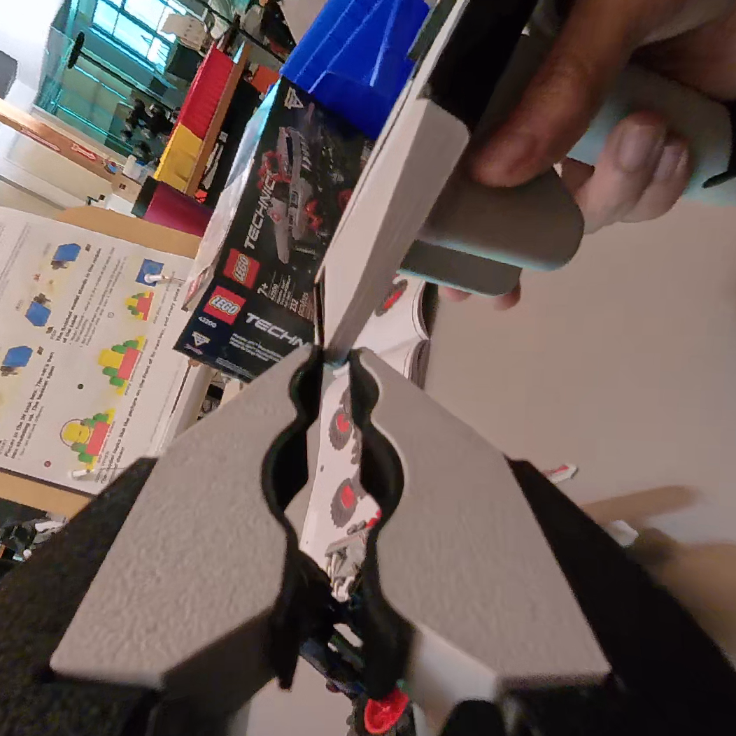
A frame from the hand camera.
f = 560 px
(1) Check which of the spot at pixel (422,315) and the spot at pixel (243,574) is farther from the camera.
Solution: The spot at pixel (422,315).
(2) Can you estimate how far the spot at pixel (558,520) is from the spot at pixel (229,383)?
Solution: 747 mm.
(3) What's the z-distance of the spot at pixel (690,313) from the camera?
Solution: 274 mm.
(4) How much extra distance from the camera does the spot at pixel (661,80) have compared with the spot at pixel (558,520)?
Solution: 96 mm.
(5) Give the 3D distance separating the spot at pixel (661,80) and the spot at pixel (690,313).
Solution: 127 mm.
